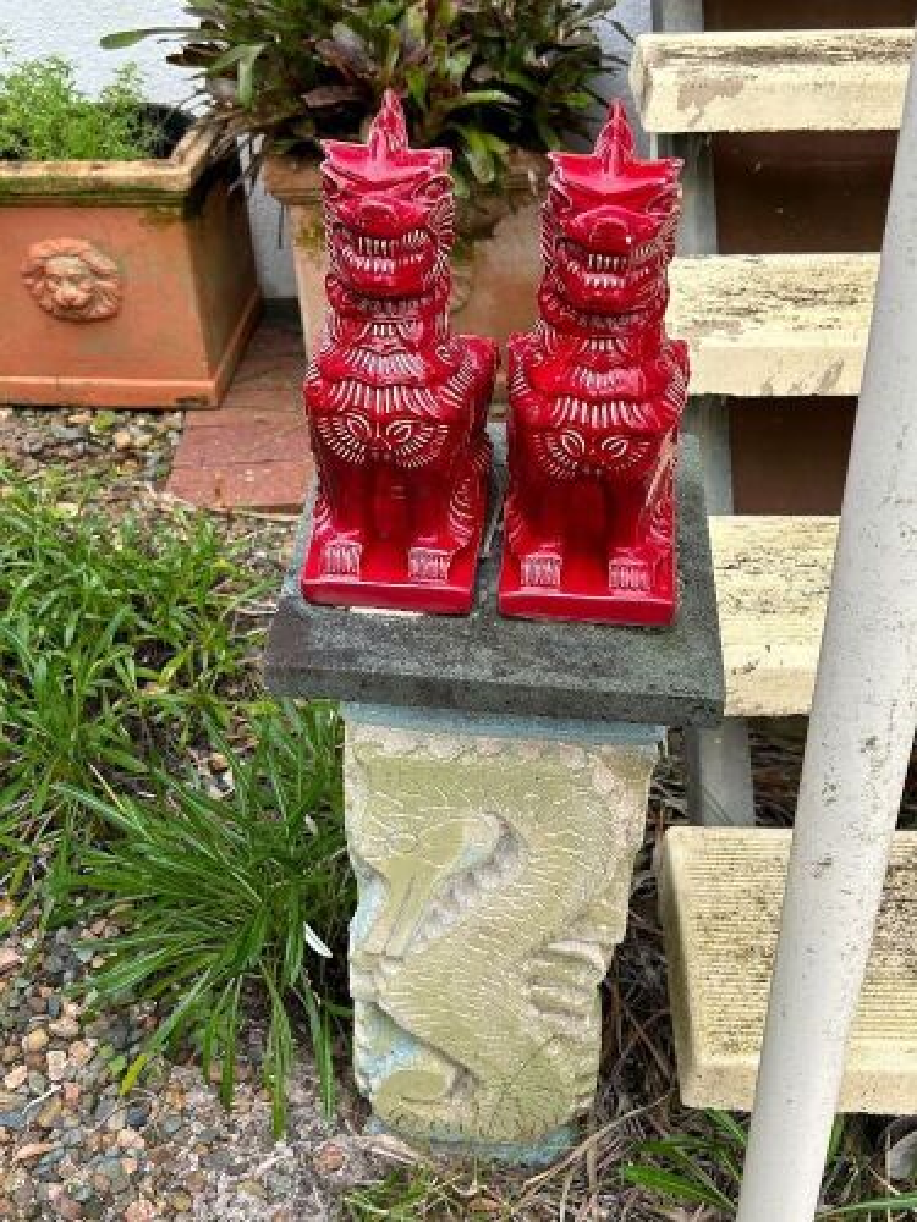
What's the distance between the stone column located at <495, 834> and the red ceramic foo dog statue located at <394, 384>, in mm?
It comes to 319 mm.

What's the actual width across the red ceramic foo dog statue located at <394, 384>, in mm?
It measures about 109 mm.

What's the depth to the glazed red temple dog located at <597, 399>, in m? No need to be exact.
I'd estimate 1.26 m.

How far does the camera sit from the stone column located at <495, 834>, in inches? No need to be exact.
I'd say 55 in.

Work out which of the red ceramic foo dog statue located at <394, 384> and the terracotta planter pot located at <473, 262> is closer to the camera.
That would be the red ceramic foo dog statue.

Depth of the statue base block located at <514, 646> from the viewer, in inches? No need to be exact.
52 in or so.

